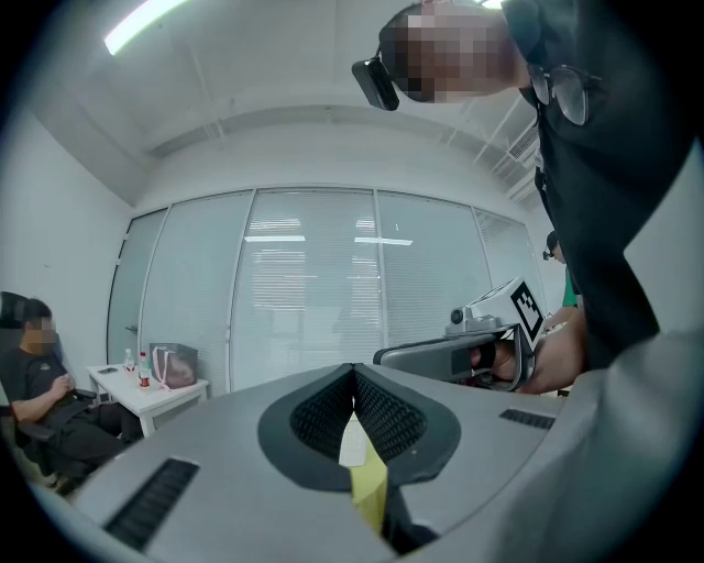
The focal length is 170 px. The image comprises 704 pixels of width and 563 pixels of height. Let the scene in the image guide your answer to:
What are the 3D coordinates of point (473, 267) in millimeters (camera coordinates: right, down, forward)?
(1093, -132, 1307)

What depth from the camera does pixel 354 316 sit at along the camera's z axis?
3.691ft

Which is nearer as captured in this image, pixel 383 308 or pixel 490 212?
pixel 383 308

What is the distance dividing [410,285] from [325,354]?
79.2cm

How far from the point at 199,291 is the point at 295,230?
92.4 centimetres

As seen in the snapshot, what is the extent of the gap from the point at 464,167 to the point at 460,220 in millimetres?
1044

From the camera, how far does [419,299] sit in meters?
1.192

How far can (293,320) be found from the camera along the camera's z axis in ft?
3.544

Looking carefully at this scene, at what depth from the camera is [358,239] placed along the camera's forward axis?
127.5 cm

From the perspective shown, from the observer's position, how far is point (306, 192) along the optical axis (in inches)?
53.35

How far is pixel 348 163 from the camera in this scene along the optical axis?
1.503m

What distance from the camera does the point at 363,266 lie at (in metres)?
1.220

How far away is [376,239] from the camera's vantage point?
1.290m

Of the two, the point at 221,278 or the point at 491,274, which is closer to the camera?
the point at 221,278

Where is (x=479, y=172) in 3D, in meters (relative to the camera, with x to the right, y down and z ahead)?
(1.765, -1.544, 1.732)

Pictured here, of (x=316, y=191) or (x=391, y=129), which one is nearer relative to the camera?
(x=316, y=191)

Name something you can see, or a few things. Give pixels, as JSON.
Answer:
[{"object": "white desk", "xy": [143, 390]}, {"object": "seated person", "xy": [44, 385]}]

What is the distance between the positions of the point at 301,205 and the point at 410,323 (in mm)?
1300
